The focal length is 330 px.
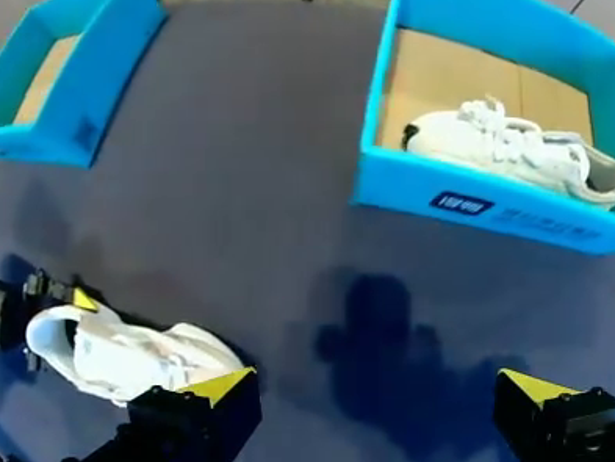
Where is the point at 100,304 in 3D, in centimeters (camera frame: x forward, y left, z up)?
(37.3, 28.4, -8.9)

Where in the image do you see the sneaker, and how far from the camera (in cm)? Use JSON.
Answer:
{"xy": [130, 353], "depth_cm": 27.5}

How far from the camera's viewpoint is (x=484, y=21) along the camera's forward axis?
1.144ft

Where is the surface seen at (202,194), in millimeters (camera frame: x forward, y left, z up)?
(400, 133, 46)

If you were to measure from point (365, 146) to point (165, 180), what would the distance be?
0.287 metres

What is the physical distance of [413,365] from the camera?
0.338 meters

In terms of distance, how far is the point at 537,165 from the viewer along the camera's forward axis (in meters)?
0.269

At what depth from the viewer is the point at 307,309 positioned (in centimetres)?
36.2

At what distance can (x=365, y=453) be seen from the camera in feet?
1.057

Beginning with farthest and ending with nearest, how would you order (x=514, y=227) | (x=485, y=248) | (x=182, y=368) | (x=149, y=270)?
(x=149, y=270), (x=485, y=248), (x=514, y=227), (x=182, y=368)

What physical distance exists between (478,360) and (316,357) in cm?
19.3

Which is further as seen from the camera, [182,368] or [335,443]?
[335,443]

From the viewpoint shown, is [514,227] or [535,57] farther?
[535,57]

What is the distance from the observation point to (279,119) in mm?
411

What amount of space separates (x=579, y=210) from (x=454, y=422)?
282 mm

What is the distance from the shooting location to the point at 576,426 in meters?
0.047

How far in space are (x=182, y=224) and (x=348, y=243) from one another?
0.680ft

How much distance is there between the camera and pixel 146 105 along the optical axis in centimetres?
43.9
